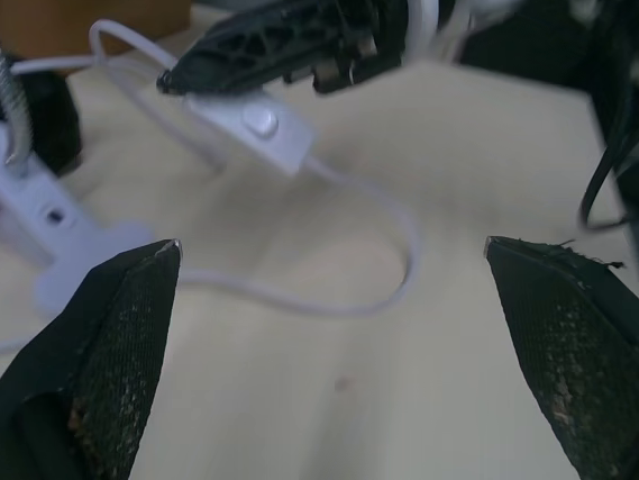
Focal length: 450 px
| the small white switch @ (259, 119) grasp width | 1.7cm |
| the small white switch @ (259, 119) distance from viewpoint | 19.0cm |
